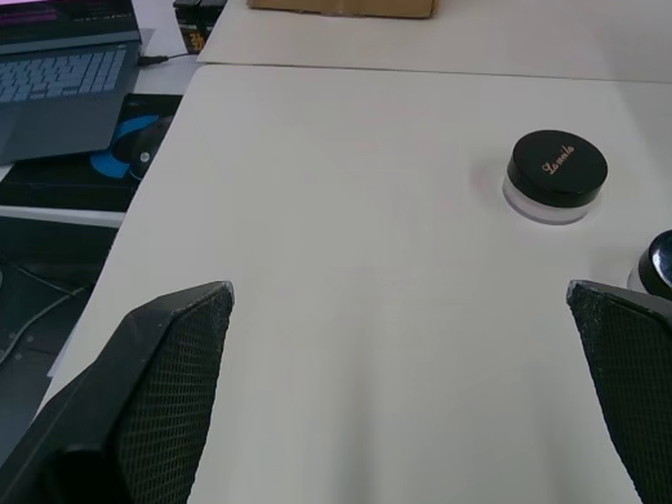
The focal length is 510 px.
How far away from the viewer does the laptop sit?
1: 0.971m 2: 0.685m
2
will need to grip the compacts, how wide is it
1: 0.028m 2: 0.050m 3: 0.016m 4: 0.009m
2
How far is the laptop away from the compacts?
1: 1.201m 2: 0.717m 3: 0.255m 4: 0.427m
2
